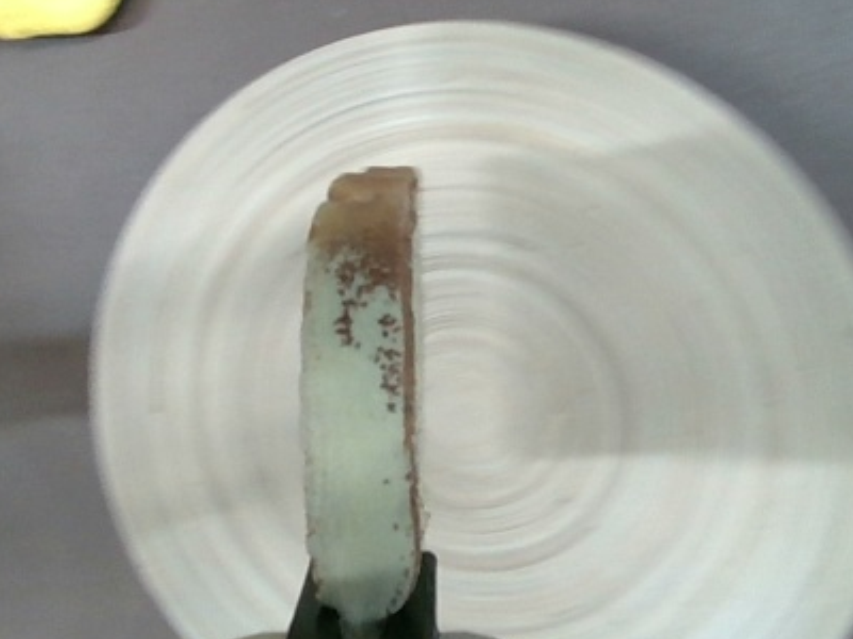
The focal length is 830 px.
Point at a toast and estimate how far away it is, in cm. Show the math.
Location: (365, 401)
Endpoints: (304, 451), (417, 451)
Apparent size = 417 - 304 = 113 px
Real size ≈ 1.7 cm
Depth = focal length · real size / apparent size = 830 · 1.7 / 113 = 12.5 cm
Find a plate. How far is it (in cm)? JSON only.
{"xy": [657, 401], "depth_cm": 30.8}
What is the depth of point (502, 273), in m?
0.315
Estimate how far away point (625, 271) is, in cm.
29.9
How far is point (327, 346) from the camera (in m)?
0.118
